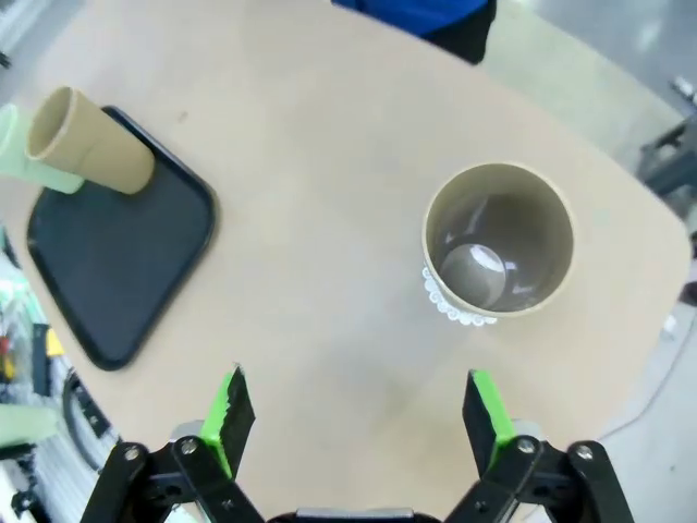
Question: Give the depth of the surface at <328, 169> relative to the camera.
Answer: Estimated at 39.4 cm.

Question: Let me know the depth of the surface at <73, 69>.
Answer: Approximately 54.3 cm.

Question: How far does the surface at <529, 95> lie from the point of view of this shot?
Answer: Close to 124.0 cm.

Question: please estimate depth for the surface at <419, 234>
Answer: The camera is 36.5 cm from the surface at <419, 234>.

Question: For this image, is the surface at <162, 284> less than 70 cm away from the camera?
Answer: Yes

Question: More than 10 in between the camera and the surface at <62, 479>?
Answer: Yes

